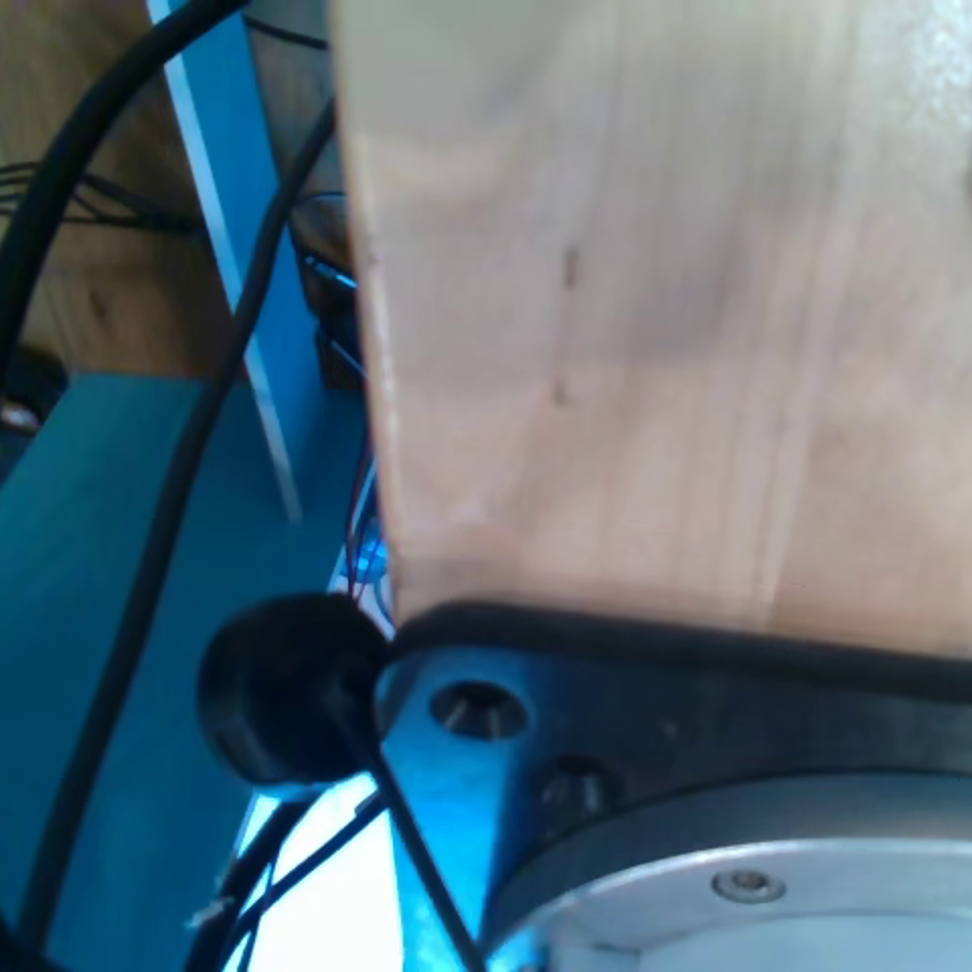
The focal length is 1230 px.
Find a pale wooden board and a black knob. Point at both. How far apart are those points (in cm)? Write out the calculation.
Pale wooden board: at (742, 304), depth ≈ 11.2 cm
Black knob: at (284, 687), depth ≈ 16.0 cm
Difference in the image plane ≈ 6.8 cm
Depth difference = 16.0 - 11.2 = 4.8 cm
Distance = √(difference in the image plane² + depth difference²) = √(6.8² + 4.8²) = 8.3 cm
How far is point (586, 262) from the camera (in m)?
0.111
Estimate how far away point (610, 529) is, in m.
0.135
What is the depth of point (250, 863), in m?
0.234
